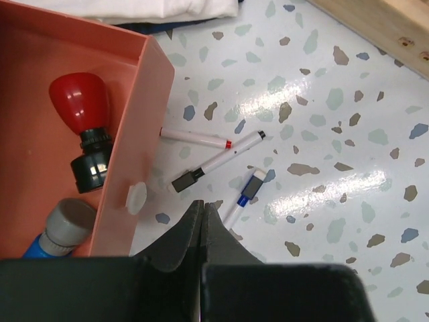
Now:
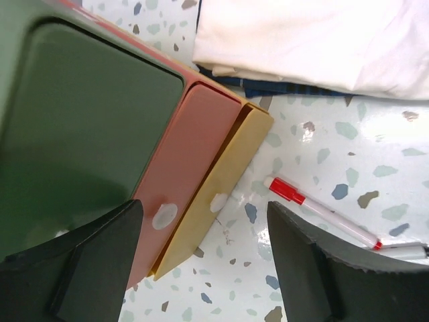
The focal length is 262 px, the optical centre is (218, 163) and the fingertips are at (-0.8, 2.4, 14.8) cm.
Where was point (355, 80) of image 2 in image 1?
[162, 6]
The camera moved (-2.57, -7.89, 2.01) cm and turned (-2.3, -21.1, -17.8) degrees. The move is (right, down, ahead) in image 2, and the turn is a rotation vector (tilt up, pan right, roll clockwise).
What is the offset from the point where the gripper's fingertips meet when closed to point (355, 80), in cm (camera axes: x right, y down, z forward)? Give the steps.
In image 1: (162, 6)
Lens distortion: small
Without the rotation = (162, 6) rotated by (2.3, 21.1, 17.8) degrees = (313, -7)
Disparity in y = -7 - 80 = -87 px
Pixels from centre = -7 - 163 = -170 px
Depth = (focal length * move down - pixels from centre * move ahead) / disparity = (262 * (-7.89) - (-170) * 2.01) / (-87) = (-2067.18 - (-341.7)) / (-87) = -1725.48 / (-87) = 19.8 cm
Right of the camera = (x - centre x) * depth / focal length = (355 - 218) * 19.8 / 262 = 10.4 cm
Down from the camera = (y - centre y) * depth / focal length = (80 - 163) * 19.8 / 262 = -6.3 cm
Offset = (right, down, depth) - fingertips = (10.4, -6.3, 19.8) - (-0.8, 2.4, 14.8) = (11.2, -8.7, 5.0) cm
Between the fingers? no
